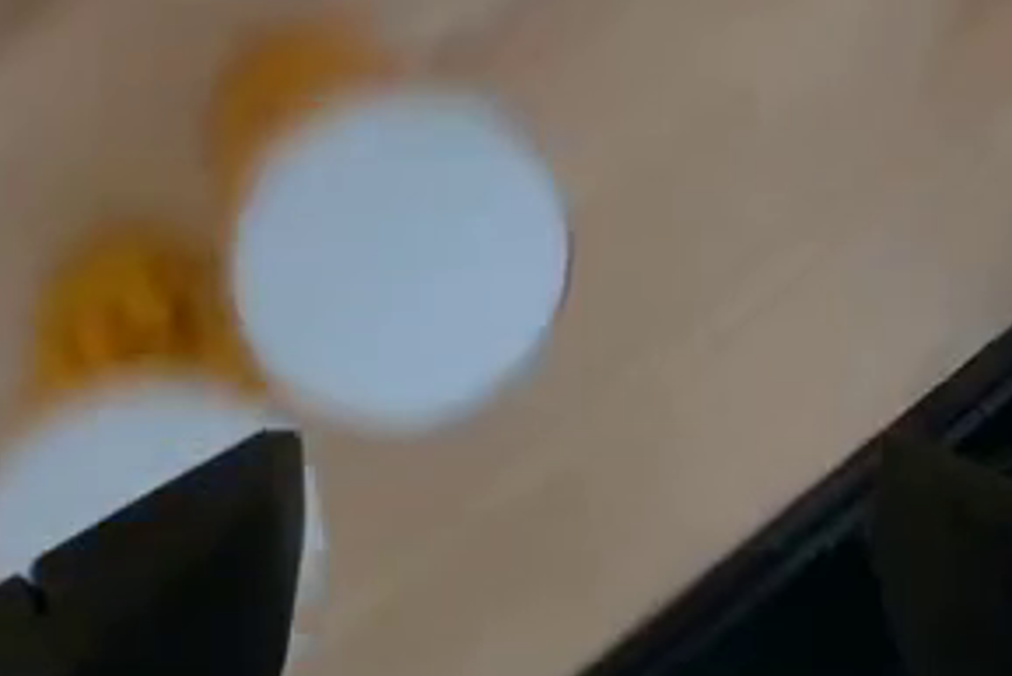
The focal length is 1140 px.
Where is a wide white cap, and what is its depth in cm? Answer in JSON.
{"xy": [400, 229], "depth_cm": 13.5}
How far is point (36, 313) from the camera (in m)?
0.19
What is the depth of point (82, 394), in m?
0.14
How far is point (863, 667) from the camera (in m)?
0.30
